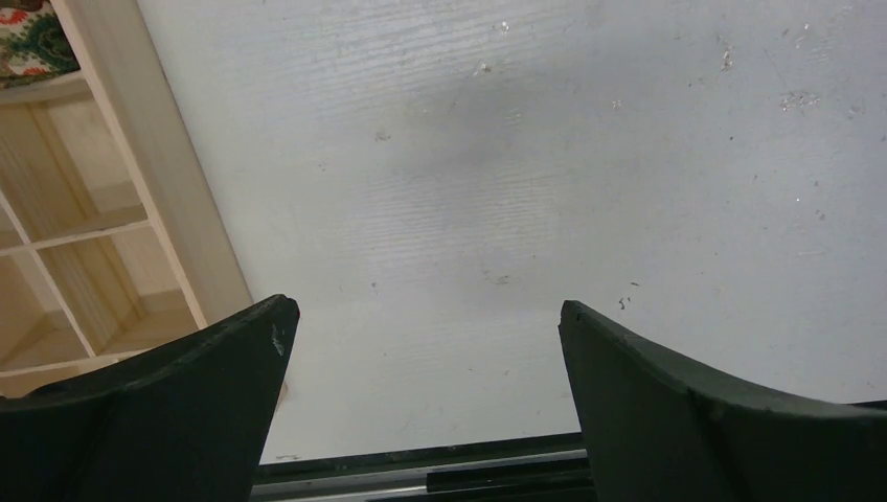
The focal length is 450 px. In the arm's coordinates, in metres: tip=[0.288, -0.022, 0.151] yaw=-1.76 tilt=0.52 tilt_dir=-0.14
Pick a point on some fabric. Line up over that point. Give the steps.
Fabric: at (38, 58)
Spot straight below the gripper: (441, 201)
Error right in the image ≈ -0.179 m
Error up in the image ≈ 0.081 m
Image right, in the arm's axes = (cos(yaw), sin(yaw)) = (cos(-1.76), sin(-1.76)) = (-0.188, -0.982)
Image up, in the arm's axes = (-sin(yaw), cos(yaw)) = (0.982, -0.188)
Move = error right × image right + error up × image up = -0.179 × (-0.188, -0.982) + 0.081 × (0.982, -0.188) = (0.113, 0.161) m
Goal = tip + move = (0.288, -0.022) + (0.113, 0.161) = (0.401, 0.139) m
Distance to move = √(0.113² + 0.161²) = 0.197 m
Lined up already (within 0.02 m)? 0.197 ≥ 0.02, so no
